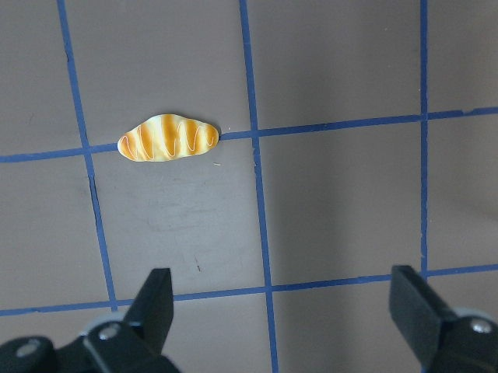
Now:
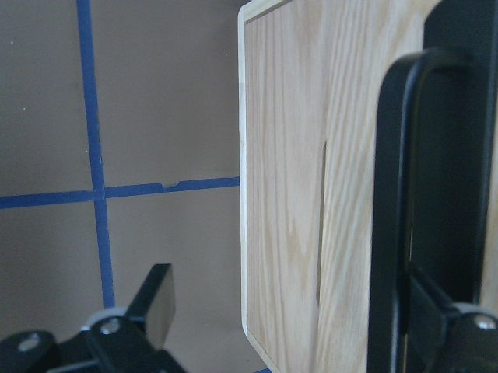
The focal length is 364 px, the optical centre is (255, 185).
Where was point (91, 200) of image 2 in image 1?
[419, 121]
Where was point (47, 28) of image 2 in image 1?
[403, 17]
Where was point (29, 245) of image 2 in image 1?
[383, 148]
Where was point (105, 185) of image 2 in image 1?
[428, 111]
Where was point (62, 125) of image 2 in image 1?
[406, 74]
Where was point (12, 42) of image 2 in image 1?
[385, 28]
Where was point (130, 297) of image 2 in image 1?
[436, 187]
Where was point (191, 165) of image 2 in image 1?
[482, 97]
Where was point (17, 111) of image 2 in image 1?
[384, 68]
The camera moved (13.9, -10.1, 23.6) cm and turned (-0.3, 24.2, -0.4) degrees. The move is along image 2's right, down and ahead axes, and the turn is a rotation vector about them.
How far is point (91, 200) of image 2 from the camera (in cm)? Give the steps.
Same point in image 1: (419, 121)
Lens distortion: small
Corrected for the turn = (419, 121) rotated by (0.3, -24.2, 0.4) degrees = (256, 125)
Shift in x = 256 - 91 = 165 px
Pixels from centre = 256 - 255 = 1 px
Depth = (focal length · move right - pixels from centre · move ahead) / shift = (364 · 13.9 - 1 · 23.6) / 165 = (5059.6 - 23.6) / 165 = 5036 / 165 = 30.5 cm
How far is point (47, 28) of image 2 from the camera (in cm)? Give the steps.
Same point in image 1: (403, 17)
Lens distortion: small
Corrected for the turn = (403, 17) rotated by (0.3, -24.2, 0.4) degrees = (243, 28)
Shift in x = 243 - 47 = 196 px
Pixels from centre = 243 - 255 = -12 px
Depth = (focal length · move right - pixels from centre · move ahead) / shift = (364 · 13.9 - (-12) · 23.6) / 196 = (5059.6 - (-283.2)) / 196 = 5342.8 / 196 = 27.3 cm
